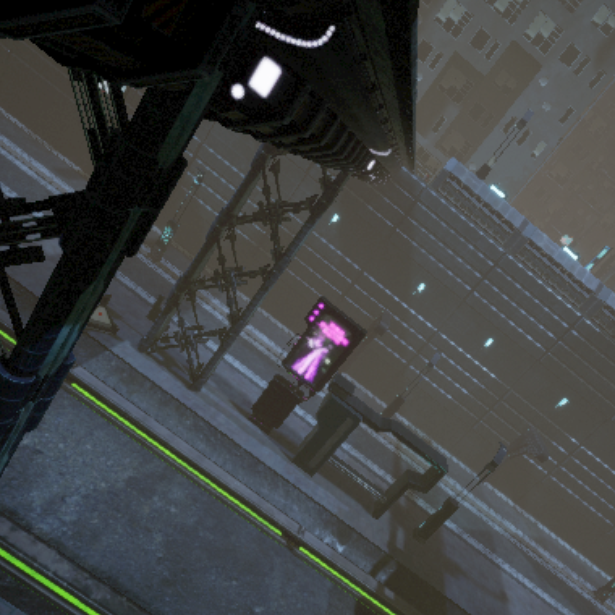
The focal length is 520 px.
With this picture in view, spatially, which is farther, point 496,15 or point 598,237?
point 598,237

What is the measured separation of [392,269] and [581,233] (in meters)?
44.8

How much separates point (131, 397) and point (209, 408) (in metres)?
2.94

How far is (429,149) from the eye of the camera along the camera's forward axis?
4372 centimetres

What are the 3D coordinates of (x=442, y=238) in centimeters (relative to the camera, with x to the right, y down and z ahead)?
(801, -385, 3095)

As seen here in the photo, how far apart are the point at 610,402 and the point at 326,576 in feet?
75.0

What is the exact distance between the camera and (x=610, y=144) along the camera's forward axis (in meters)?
63.1

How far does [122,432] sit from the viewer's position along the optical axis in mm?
18132

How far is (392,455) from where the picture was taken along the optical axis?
27.5m

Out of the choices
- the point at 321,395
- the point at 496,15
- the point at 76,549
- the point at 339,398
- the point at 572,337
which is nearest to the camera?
the point at 76,549

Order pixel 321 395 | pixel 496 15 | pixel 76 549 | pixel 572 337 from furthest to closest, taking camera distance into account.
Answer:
pixel 496 15 > pixel 572 337 > pixel 321 395 > pixel 76 549

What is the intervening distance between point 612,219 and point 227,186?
54.5m

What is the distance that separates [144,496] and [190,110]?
13.9 metres

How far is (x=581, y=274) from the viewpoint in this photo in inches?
1199

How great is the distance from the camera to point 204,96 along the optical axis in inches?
223

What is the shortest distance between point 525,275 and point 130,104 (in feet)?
83.2

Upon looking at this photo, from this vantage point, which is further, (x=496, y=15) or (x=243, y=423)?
(x=496, y=15)

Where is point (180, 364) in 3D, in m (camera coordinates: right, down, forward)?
(-5.31, 2.56, 22.11)

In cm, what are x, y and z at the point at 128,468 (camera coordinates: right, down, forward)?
(-587, 538, 1685)

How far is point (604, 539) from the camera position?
32.4 metres

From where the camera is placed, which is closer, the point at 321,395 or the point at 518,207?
the point at 321,395

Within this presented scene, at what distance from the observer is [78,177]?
33.2 meters

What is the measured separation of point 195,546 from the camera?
1561 centimetres
